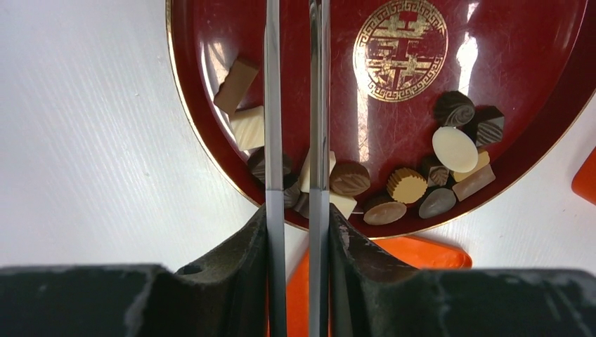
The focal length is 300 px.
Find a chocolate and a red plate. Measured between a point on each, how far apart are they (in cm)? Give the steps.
Chocolate: pixel (454, 107), depth ≈ 22.5 cm
Red plate: pixel (505, 49), depth ≈ 22.4 cm
Difference in the image plane ≈ 5.7 cm
Depth difference = 22.5 − 22.4 = 0.1 cm
Straight-line distance = √(difference in the image plane² + depth difference²) = √(5.7² + 0.1²) = 5.7 cm
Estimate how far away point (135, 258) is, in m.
0.27
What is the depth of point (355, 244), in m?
0.09
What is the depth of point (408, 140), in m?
0.25
